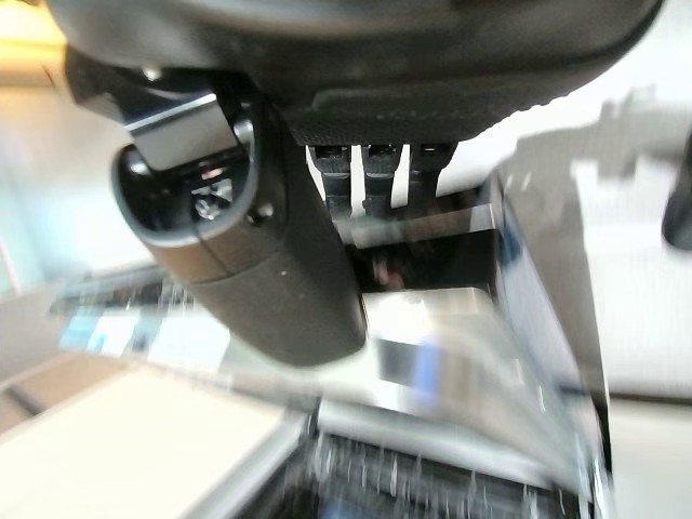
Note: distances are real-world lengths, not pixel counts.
Work out how far pixel <471, 305> is from pixel <490, 221>. Reply in plain English.
Answer: Roughly 3.5 cm in a straight line.
Estimate how far from the lens pixel <471, 305> is. Reply in plain English.
Answer: Estimated at 9.5 cm.
Find the distance between pixel <528, 105> and the camera. Reply in plain English.
Answer: Pixel <528, 105> sits about 6.3 cm away.
Give me the range from the camera to pixel <278, 146>. Reply in plain English.
Answer: Roughly 5.5 cm from the viewpoint.
